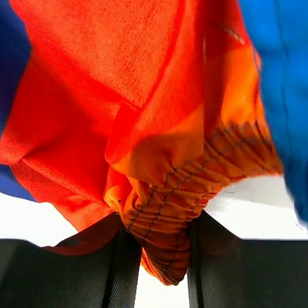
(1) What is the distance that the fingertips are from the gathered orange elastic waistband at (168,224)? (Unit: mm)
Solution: 42 mm
